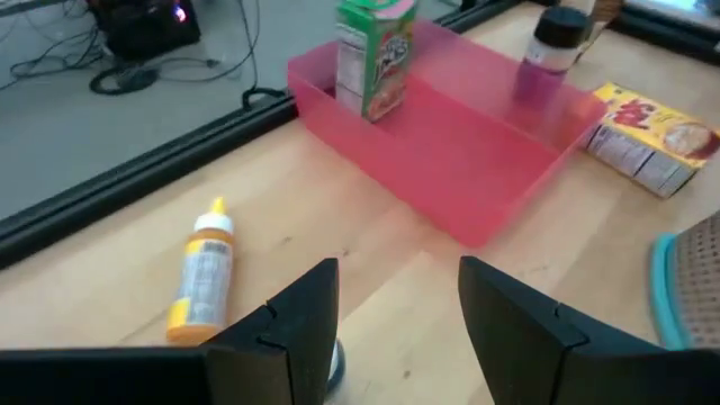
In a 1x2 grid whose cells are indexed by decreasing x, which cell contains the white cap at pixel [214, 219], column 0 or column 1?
Column 1
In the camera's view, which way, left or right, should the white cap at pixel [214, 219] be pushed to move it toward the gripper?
Right
